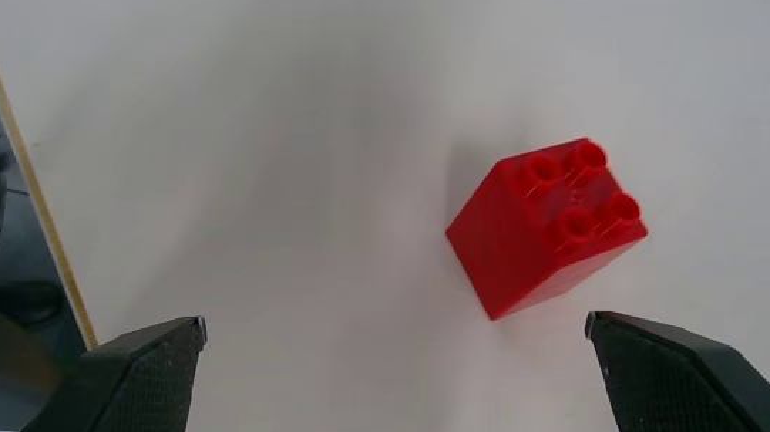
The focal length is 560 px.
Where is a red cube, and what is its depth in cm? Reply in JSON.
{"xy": [548, 218], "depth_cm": 13.2}
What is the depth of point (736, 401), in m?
0.07
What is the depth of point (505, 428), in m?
0.15
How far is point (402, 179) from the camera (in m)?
0.18
